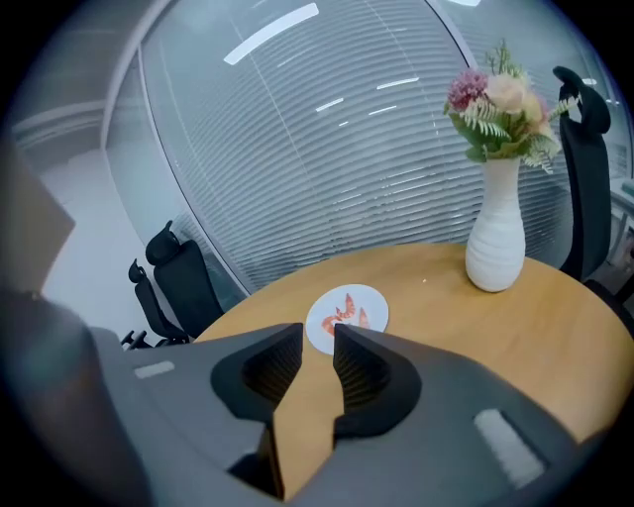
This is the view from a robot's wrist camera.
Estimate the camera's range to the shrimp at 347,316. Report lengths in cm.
24.9 cm

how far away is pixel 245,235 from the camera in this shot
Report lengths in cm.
55.6 cm

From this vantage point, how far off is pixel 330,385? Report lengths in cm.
16.4 cm

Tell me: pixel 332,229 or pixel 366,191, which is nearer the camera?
pixel 366,191

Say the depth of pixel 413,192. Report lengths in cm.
33.7 cm

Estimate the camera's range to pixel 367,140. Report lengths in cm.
30.2 cm

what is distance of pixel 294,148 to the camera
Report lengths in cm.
35.0 cm

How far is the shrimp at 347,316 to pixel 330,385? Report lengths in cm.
11.5 cm

